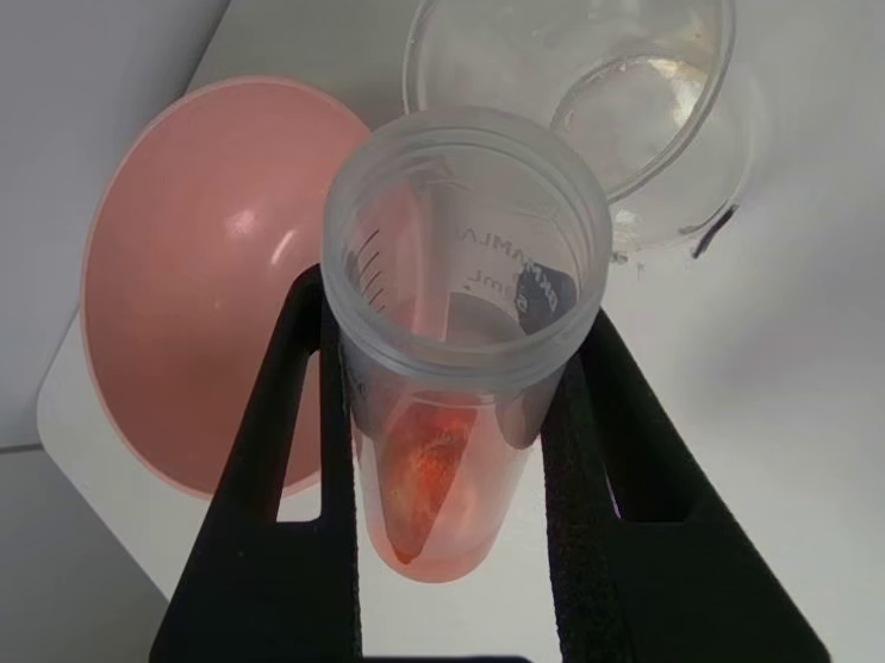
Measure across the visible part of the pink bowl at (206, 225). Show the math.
Actual span ≈ 14.5 cm
Edges: (119, 432), (277, 77)
Apparent span = sqrt((277 - 119)^2 + (432 - 77)^2) = 389 px
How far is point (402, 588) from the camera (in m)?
0.320
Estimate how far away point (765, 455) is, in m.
0.253
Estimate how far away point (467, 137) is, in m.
0.104
